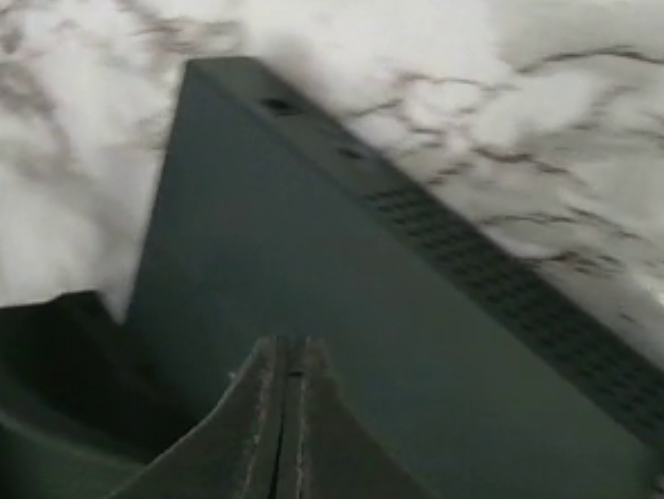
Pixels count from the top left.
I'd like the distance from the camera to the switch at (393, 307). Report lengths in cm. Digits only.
20.4
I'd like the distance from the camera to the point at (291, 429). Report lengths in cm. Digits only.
10.1
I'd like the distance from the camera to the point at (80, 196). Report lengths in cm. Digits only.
35.2
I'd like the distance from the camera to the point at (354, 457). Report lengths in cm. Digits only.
9.3
